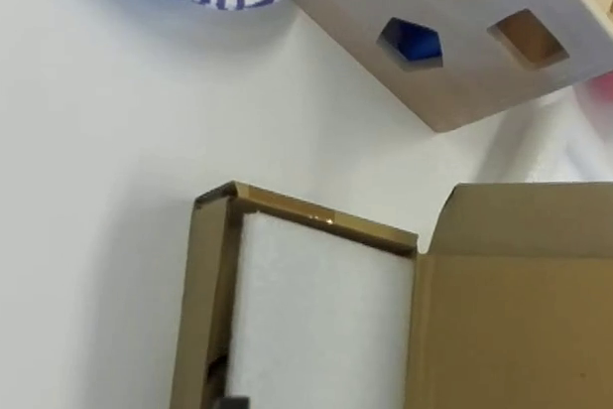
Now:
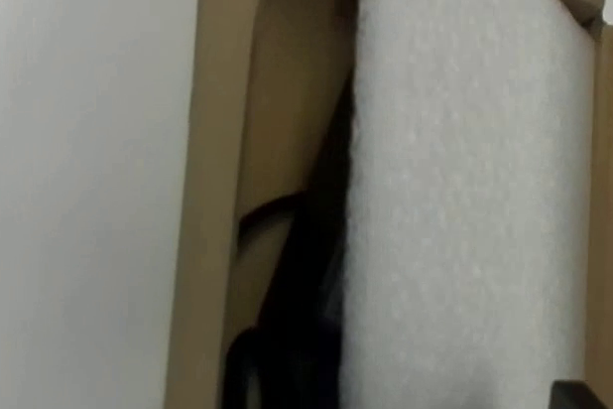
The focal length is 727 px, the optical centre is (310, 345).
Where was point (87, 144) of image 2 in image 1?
[120, 321]
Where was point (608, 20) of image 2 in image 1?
[420, 251]
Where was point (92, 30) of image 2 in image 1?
[125, 260]
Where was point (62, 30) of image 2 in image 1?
[110, 261]
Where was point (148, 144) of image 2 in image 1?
[152, 319]
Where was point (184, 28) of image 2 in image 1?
[175, 254]
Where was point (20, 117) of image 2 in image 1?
[86, 309]
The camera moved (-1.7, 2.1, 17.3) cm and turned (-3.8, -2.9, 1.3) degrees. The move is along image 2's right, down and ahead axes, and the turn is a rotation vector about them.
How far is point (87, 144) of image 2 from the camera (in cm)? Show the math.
Same point in image 1: (120, 321)
Lens distortion: small
With the camera's turn undone = (120, 321) rotated by (3.8, 2.9, -1.3) degrees = (157, 277)
Parallax in y = 277 - 144 = 133 px
Pixels from centre = 277 - 345 = -68 px
Depth = (focal length × move down - pixels from centre × move ahead) / parallax = (727 × 2.1 - (-68) × 17.3) / 133 = (1526.7 - (-1176.4)) / 133 = 2703.1 / 133 = 20.3 cm
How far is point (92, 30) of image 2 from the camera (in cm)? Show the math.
Same point in image 1: (125, 260)
Lens distortion: small
With the camera's turn undone = (125, 260) rotated by (3.8, 2.9, -1.3) degrees = (160, 216)
Parallax in y = 216 - 30 = 186 px
Pixels from centre = 216 - 345 = -129 px
Depth = (focal length × move down - pixels from centre × move ahead) / parallax = (727 × 2.1 - (-129) × 17.3) / 186 = (1526.7 - (-2231.7)) / 186 = 3758.4 / 186 = 20.2 cm
